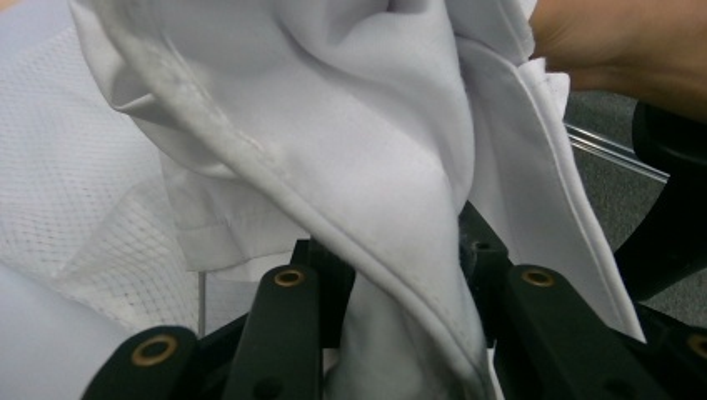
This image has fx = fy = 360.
Between the point at (606, 272) and the point at (100, 147), the more distant from the lens is the point at (100, 147).
By my estimate, the point at (576, 125) is 43.2 inches from the camera.
The point at (100, 147) and the point at (609, 144) sit about 48.8 inches from each other.
Relative to the camera, the point at (447, 235) sits at a depth of 3.0 inches.
The distance between the lens and the point at (29, 70) is 12.1 inches.
Measured from the camera, the farther of the point at (609, 144) and the point at (274, 145) is the point at (609, 144).
Straight-line distance, the point at (606, 272) to the point at (447, 235): 3.0 inches.
